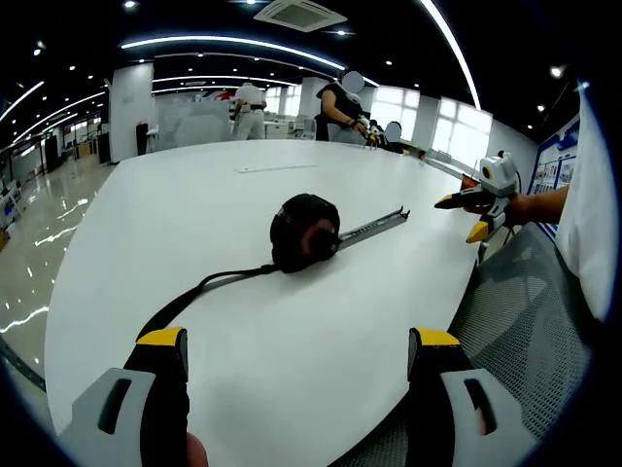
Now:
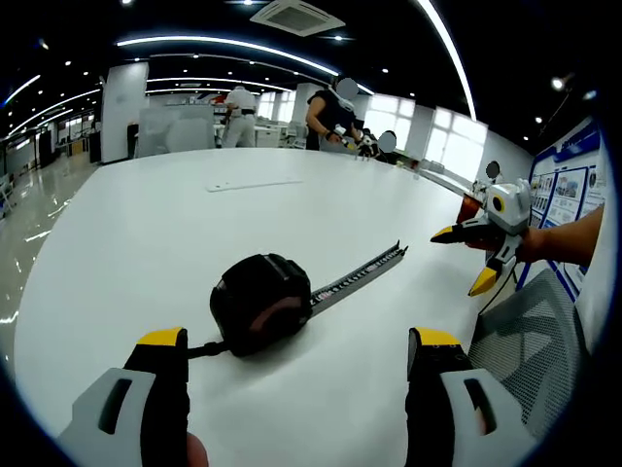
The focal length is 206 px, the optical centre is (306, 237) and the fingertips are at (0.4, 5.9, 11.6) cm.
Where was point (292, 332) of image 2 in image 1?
[325, 257]
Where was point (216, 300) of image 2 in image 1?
[276, 224]
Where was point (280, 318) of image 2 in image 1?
[319, 238]
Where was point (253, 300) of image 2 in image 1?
[305, 218]
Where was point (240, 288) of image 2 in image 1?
[295, 212]
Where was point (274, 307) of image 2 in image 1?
[317, 226]
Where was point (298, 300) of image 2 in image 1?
[332, 226]
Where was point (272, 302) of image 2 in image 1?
[315, 221]
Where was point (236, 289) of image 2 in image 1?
[292, 213]
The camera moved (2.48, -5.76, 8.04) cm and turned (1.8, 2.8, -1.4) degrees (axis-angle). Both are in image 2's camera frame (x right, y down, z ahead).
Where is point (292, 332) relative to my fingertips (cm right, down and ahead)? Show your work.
Match in image 1: (325, 257)
Lens distortion: too large to triangulate
Depth by eye ≈ 18.9 cm
Right of the camera ≈ -1.5 cm
Down from the camera ≈ 9.4 cm
Offset = (right, down, depth) - fingertips = (-1.5, 9.4, 18.9) - (0.4, 5.9, 11.6) = (-1.9, 3.5, 7.3) cm
Would closing now pinch that exact spot? no
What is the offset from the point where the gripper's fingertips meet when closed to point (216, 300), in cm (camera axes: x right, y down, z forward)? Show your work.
Match in image 1: (276, 224)
Lens distortion: too large to triangulate
Depth by eye ≈ 14.2 cm
Right of the camera ≈ -7.0 cm
Down from the camera ≈ 4.8 cm
Offset = (right, down, depth) - fingertips = (-7.0, 4.8, 14.2) - (0.4, 5.9, 11.6) = (-7.4, -1.1, 2.6) cm
Would closing now pinch that exact spot? no
